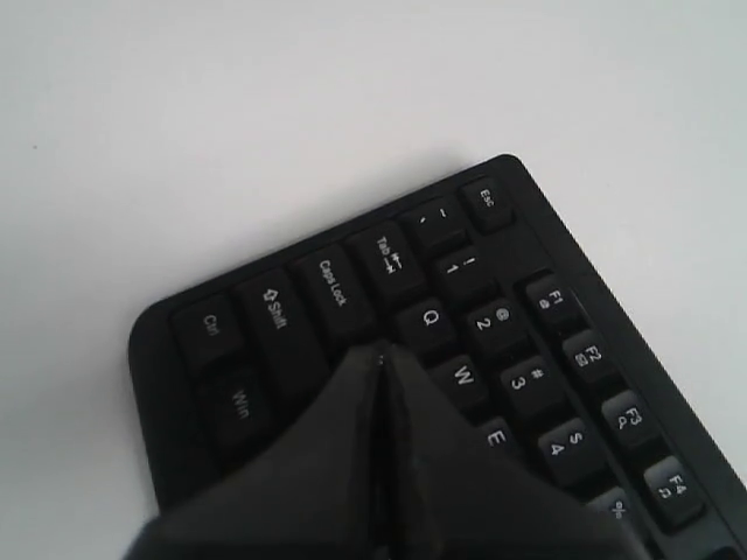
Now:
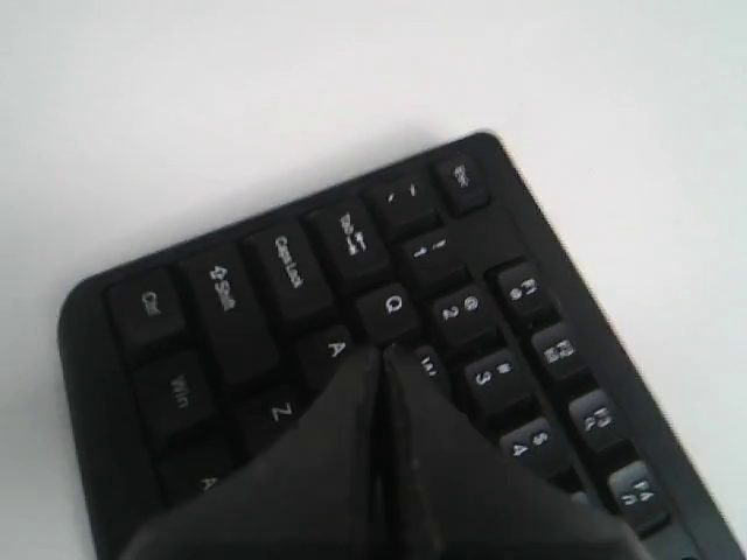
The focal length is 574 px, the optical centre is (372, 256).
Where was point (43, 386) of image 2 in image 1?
[116, 405]
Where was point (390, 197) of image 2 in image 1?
[422, 220]
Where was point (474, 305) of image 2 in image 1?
[505, 315]
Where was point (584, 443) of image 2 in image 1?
[617, 441]
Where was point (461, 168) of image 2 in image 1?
[487, 190]
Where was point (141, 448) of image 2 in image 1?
[208, 457]
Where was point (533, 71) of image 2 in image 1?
[550, 96]
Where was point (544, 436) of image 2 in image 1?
[579, 436]
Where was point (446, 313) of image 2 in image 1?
[480, 324]
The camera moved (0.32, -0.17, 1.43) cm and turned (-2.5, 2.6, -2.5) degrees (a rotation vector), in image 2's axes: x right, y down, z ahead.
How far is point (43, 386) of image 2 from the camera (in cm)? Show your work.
In image 1: (116, 405)
Lens distortion: small
With the camera's turn undone = (116, 405) rotated by (2.5, -2.6, 2.5) degrees = (81, 370)
Shift in x = 81 - 43 = 38 px
Pixels from centre = 81 - 372 = -291 px
Depth = (focal length × move right - pixels from centre × move ahead) / shift = (574 × 0.32 - (-291) × 1.43) / 38 = (183.68 - (-416.13)) / 38 = 599.81 / 38 = 15.8 cm
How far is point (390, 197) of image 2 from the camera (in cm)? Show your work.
In image 1: (422, 220)
Lens distortion: small
With the camera's turn undone = (422, 220) rotated by (2.5, -2.6, 2.5) degrees = (398, 197)
Shift in x = 398 - 390 = 8 px, too small to triangulate
Depth by eye ≈ 17.0 cm
